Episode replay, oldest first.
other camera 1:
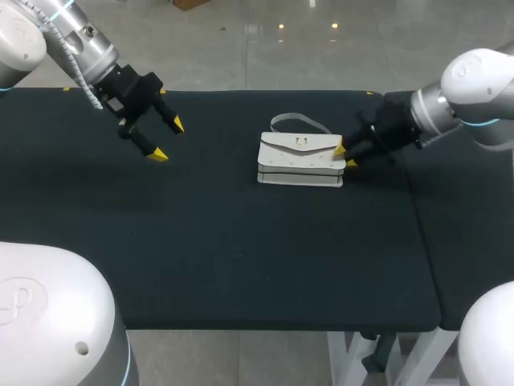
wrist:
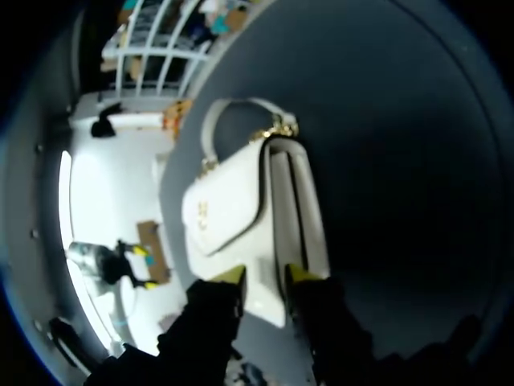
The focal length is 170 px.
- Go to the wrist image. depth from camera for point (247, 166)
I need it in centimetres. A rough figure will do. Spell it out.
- twelve centimetres
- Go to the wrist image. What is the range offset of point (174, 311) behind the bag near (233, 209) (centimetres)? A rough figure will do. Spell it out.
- two hundred five centimetres
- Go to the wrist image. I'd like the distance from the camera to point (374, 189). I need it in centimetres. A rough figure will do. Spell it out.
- ten centimetres
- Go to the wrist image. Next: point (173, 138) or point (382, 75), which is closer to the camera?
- point (382, 75)
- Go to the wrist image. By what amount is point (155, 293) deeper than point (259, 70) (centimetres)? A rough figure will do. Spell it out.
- one hundred ninety centimetres
